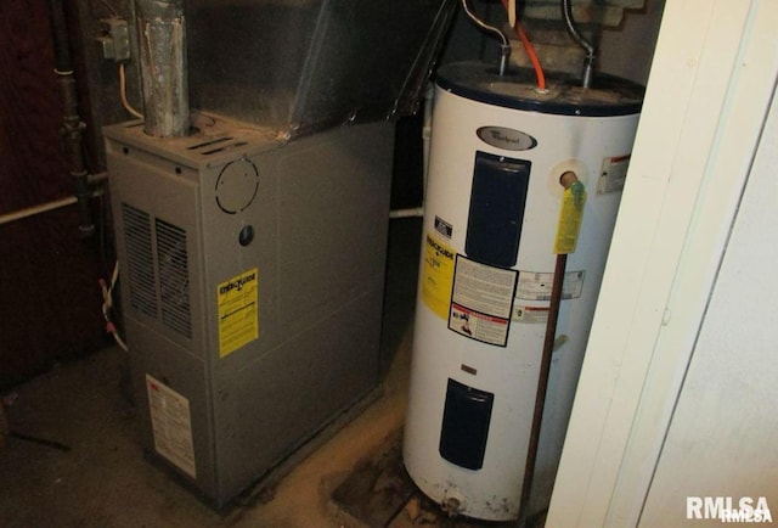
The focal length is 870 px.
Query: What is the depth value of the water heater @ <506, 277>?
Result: 2.05 metres.
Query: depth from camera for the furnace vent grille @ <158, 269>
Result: 2.16 metres.
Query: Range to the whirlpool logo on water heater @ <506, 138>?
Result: 1.93 metres.
